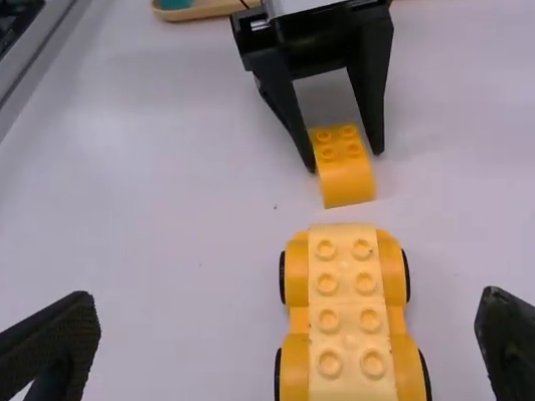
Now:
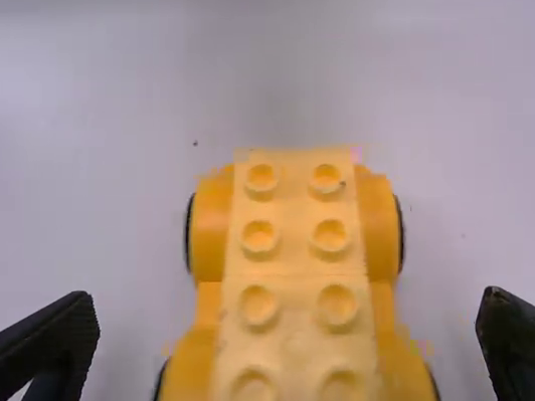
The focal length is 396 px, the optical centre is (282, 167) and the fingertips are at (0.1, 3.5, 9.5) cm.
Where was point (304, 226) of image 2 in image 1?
[350, 277]
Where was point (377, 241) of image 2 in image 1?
[392, 282]
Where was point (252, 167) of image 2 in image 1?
[319, 242]
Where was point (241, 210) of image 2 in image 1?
[315, 267]
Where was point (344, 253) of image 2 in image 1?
[372, 291]
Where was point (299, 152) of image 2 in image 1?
[344, 230]
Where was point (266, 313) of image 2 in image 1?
[333, 324]
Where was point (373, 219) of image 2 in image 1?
[389, 268]
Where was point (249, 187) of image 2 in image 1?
[318, 254]
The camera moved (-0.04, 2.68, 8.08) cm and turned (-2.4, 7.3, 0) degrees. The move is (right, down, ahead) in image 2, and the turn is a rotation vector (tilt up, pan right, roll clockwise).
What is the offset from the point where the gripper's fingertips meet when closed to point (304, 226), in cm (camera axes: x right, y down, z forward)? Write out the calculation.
In image 1: (350, 277)
Lens distortion: small
Without the rotation = (350, 277) rotated by (2.4, -7.3, 0) degrees = (298, 258)
Disparity in y = 258 - 226 = 32 px
Pixels from centre = 258 - 167 = 91 px
Depth = (focal length × move down - pixels from centre × move ahead) / disparity = (396 × 2.68 - 91 × 8.08) / 32 = (1061.28 - 735.28) / 32 = 326 / 32 = 10.2 cm
Right of the camera = (x - centre x) × depth / focal length = (304 - 282) × 10.2 / 396 = 0.6 cm
Down from the camera = (y - centre y) × depth / focal length = (226 - 167) × 10.2 / 396 = 1.5 cm
From the fingertips = (right, down, depth) - fingertips = (0.6, 1.5, 10.2) - (0.1, 3.5, 9.5) = (0.5, -2.0, 0.7) cm
Between the fingers? maybe
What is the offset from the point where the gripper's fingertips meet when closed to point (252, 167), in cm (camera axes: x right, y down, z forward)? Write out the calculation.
In image 1: (319, 242)
Lens distortion: small
Without the rotation = (319, 242) rotated by (2.4, -7.3, 0) degrees = (268, 225)
Disparity in y = 225 - 167 = 58 px
Pixels from centre = 225 - 167 = 58 px
Depth = (focal length × move down - pixels from centre × move ahead) / disparity = (396 × 2.68 - 58 × 8.08) / 58 = (1061.28 - 468.64) / 58 = 592.64 / 58 = 10.2 cm
Right of the camera = (x - centre x) × depth / focal length = (252 - 282) × 10.2 / 396 = -0.8 cm
Down from the camera = (y - centre y) × depth / focal length = (167 - 167) × 10.2 / 396 = 0.0 cm
From the fingertips = (right, down, depth) - fingertips = (-0.8, 0.0, 10.2) - (0.1, 3.5, 9.5) = (-0.9, -3.5, 0.7) cm
Between the fingers? no
